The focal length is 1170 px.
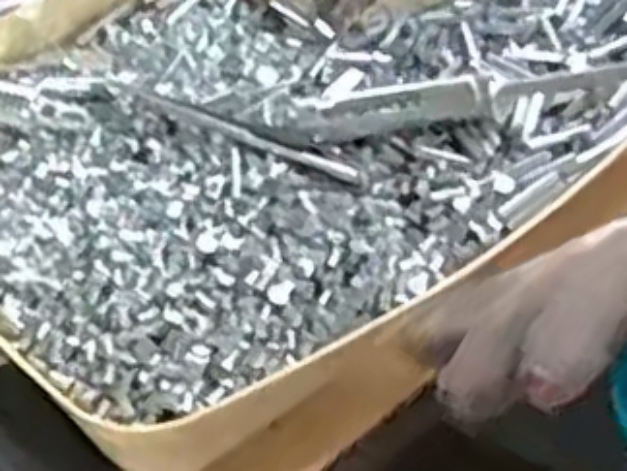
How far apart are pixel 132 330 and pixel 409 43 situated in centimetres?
19.1

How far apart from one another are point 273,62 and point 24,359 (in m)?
0.181

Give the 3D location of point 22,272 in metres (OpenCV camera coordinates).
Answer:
(-0.107, 0.014, 0.438)

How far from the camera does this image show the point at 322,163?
0.439 metres

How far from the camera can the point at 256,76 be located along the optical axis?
50.8cm

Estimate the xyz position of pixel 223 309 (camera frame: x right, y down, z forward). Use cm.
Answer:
(-3.1, 2.5, 40.6)

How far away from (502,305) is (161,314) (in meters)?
0.149

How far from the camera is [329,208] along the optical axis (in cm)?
42.8

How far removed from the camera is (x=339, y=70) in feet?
1.629

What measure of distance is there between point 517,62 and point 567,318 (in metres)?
0.233

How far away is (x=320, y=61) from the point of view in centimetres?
50.4

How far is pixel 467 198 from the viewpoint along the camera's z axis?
0.428m

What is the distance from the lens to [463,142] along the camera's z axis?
17.50 inches

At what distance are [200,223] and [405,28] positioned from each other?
14.8 cm

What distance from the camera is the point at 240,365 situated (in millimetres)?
392

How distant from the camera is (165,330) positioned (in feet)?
1.317

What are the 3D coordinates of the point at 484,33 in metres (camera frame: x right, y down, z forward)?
(0.074, -0.087, 0.501)

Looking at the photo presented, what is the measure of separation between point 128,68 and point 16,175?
71 mm
